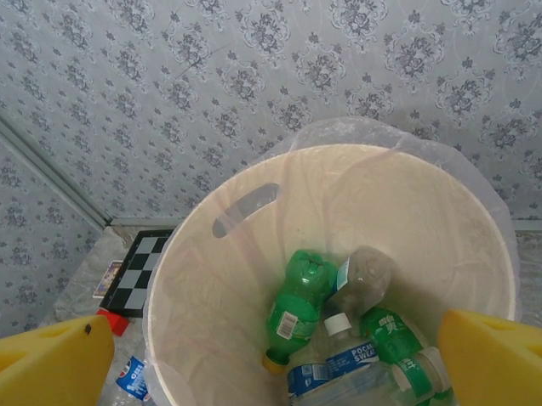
- point-to-point distance the blue-labelled bottle at (334, 366)–the surface at (464, 274): 0.19 metres
- point-to-point distance the surface at (384, 258)–the green bottle at (296, 309): 0.12 metres
- point-to-point distance the surface at (105, 14)–the surface at (318, 255): 0.44 metres
- point-to-point distance the surface at (514, 290)–the surface at (121, 29): 0.54 metres
- the green bottle at (296, 309) camera depth: 0.39 metres
- estimated depth of the blue-labelled bottle at (334, 366): 0.39 metres
- the surface at (105, 14) camera depth: 0.46 metres
